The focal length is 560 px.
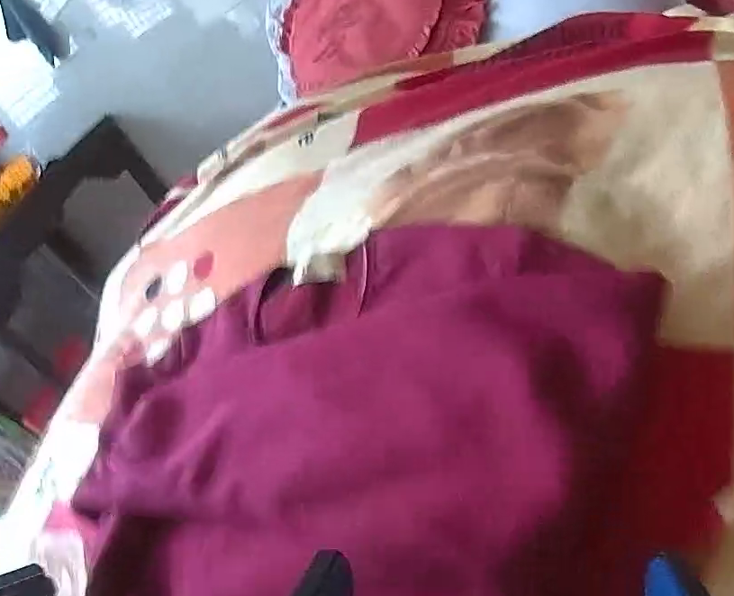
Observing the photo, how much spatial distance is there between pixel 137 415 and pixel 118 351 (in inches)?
7.57

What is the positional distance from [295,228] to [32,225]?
1.53 meters

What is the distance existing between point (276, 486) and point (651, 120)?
299mm

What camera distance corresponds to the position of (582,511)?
0.17 metres

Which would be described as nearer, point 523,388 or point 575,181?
point 523,388

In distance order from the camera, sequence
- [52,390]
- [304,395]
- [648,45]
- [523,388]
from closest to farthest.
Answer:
[523,388] < [304,395] < [648,45] < [52,390]

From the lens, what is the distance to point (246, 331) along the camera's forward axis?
1.309ft

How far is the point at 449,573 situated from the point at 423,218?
0.694 feet

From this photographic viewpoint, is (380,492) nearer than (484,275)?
Yes

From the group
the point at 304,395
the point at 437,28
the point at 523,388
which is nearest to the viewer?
the point at 523,388

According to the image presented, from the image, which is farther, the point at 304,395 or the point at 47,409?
the point at 47,409

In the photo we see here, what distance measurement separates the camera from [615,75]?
0.35 metres

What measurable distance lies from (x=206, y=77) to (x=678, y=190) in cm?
165.7

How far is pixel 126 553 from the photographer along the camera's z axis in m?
0.32

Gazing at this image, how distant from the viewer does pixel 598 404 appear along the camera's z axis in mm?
194

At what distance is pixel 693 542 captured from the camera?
15.9cm

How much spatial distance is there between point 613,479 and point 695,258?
4.87 inches

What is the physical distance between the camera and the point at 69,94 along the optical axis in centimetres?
177.1

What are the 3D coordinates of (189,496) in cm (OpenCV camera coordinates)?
(-11.4, 11.5, 31.7)

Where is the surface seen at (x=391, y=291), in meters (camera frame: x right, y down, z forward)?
(0.014, -0.004, 0.321)

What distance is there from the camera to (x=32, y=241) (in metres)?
1.54

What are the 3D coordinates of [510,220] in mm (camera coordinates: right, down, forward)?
(75, -43, 290)

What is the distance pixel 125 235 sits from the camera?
7.270ft
